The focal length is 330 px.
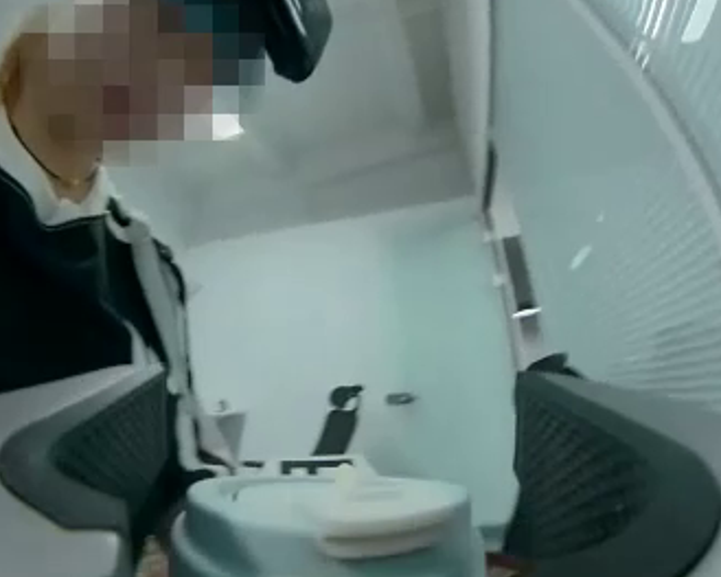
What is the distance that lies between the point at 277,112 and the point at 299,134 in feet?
1.18

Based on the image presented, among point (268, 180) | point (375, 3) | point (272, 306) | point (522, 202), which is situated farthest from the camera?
point (268, 180)

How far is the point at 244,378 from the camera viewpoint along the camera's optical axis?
2752 mm

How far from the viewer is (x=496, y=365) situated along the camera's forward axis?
7.444 ft

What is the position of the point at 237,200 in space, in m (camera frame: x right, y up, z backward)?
(-1.354, 0.937, -3.402)

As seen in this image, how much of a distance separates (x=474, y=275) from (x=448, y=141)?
1323mm

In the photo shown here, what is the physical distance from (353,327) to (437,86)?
221.7cm

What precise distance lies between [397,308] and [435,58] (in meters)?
2.08

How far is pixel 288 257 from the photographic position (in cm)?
298.9

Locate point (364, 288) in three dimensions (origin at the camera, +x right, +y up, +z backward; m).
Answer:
(0.036, -0.002, -2.700)

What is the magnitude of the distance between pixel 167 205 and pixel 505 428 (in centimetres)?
371.6

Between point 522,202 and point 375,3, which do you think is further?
point 375,3

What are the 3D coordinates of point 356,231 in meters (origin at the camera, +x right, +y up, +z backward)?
(-0.035, 0.495, -2.874)

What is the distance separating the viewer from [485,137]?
5.932 ft

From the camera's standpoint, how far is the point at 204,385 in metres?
2.82

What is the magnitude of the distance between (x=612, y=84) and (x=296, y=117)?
2.81 meters

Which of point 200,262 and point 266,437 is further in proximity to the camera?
point 200,262

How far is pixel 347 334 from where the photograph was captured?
8.636ft

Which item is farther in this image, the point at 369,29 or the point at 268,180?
the point at 268,180

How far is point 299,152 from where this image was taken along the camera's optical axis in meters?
3.24

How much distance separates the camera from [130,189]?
2758 millimetres

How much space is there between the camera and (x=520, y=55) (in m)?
0.94

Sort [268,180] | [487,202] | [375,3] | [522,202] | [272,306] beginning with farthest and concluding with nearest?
[268,180] > [272,306] > [487,202] > [375,3] > [522,202]
